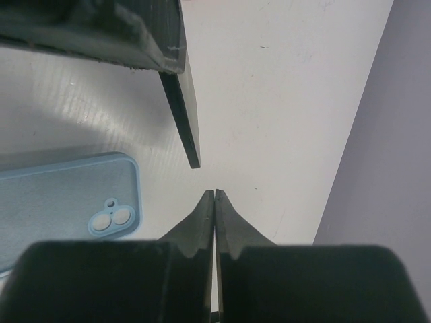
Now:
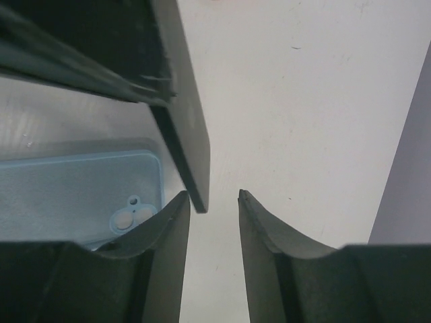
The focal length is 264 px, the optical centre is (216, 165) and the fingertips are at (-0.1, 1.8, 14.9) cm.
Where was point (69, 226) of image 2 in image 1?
[46, 233]
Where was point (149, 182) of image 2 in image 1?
[126, 184]
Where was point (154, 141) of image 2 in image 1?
[130, 145]
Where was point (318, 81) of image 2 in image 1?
[283, 78]
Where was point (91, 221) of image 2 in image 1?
[70, 226]
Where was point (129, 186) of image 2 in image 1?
[106, 189]
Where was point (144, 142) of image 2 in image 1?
[120, 146]
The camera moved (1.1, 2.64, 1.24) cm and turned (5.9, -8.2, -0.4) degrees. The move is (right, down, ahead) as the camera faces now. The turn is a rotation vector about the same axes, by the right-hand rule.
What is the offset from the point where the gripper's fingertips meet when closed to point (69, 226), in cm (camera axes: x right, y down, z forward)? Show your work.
In image 1: (46, 233)
Lens distortion: small
Without the rotation = (46, 233) rotated by (-5.9, 8.2, 0.4) degrees = (91, 255)
Shift in y = 255 - 226 = 29 px
Pixels from centre = 255 - 165 = 90 px
Depth = (focal length × move down - pixels from centre × move ahead) / shift = (264 × 2.64 - 90 × 1.24) / 29 = (696.96 - 111.6) / 29 = 585.36 / 29 = 20.2 cm
Right of the camera ≈ -11.4 cm
Down from the camera ≈ 4.8 cm
From the fingertips = (right, down, depth) - fingertips = (-11.4, 4.8, 20.2) - (-0.1, 1.8, 14.9) = (-11.3, 3.0, 5.3) cm
Between the fingers? no
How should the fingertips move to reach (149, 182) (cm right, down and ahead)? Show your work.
In image 1: (126, 184)
Lens distortion: small
Without the rotation = (126, 184) rotated by (-5.9, 8.2, 0.4) degrees = (165, 210)
Shift in y = 210 - 182 = 28 px
Pixels from centre = 210 - 165 = 45 px
Depth = (focal length × move down - pixels from centre × move ahead) / shift = (264 × 2.64 - 45 × 1.24) / 28 = (696.96 - 55.8) / 28 = 641.16 / 28 = 22.9 cm
Right of the camera = (x - centre x) × depth / focal length = (149 - 216) × 22.9 / 264 = -5.8 cm
Down from the camera = (y - centre y) × depth / focal length = (182 - 165) × 22.9 / 264 = 1.5 cm
From the fingertips = (right, down, depth) - fingertips = (-5.8, 1.5, 22.9) - (-0.1, 1.8, 14.9) = (-5.7, -0.3, 8.0) cm
Between the fingers? no
